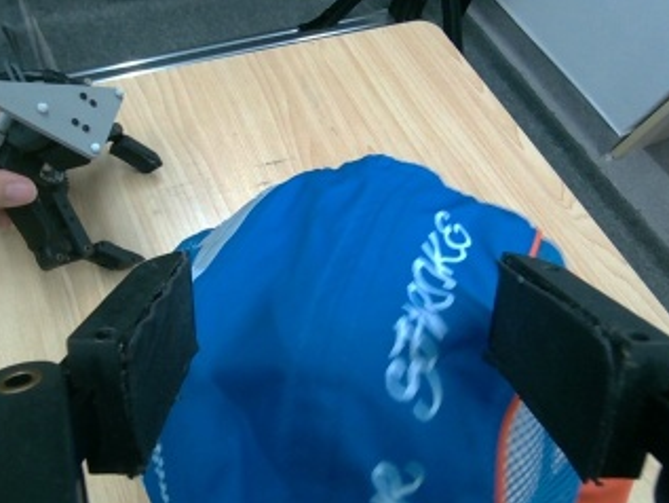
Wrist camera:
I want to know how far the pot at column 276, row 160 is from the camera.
no pot in view
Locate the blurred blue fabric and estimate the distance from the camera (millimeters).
column 353, row 347, 121 millimeters
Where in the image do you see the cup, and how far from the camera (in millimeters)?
not in the image
